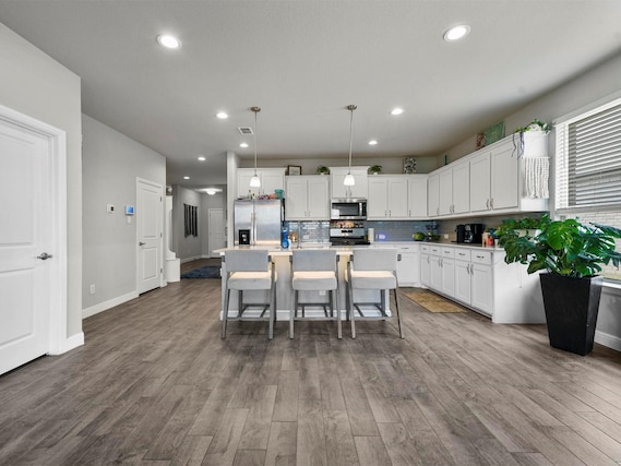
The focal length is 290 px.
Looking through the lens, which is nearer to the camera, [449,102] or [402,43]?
[402,43]

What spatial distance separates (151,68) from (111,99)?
3.48ft

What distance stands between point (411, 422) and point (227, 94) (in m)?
3.50

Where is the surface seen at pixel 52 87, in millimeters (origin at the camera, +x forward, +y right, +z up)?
(2564, -2365, 1329)

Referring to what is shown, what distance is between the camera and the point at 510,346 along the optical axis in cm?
298

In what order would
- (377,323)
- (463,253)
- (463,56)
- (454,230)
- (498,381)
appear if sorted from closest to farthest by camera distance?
(498,381) → (463,56) → (377,323) → (463,253) → (454,230)

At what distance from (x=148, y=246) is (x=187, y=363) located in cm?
356

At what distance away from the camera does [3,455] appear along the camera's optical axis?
4.64 ft

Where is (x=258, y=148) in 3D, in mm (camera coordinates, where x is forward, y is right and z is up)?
(5574, -1023, 1613)

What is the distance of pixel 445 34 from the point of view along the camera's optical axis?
240 cm

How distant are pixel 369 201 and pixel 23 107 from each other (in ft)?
17.1

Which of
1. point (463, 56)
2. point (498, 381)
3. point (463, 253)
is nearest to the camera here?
point (498, 381)

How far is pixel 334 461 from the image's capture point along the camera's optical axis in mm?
1455

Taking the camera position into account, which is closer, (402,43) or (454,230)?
(402,43)

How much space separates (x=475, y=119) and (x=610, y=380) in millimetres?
3432

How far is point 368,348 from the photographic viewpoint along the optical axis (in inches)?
113

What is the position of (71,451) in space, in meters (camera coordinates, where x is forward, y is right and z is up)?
(1.46, -1.25, -1.14)

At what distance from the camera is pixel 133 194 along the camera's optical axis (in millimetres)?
4840

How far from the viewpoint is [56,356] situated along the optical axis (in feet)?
8.40

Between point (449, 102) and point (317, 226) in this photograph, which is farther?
point (317, 226)

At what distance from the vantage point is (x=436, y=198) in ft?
18.9

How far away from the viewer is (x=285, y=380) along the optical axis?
2233mm

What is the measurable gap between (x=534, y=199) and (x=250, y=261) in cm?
342
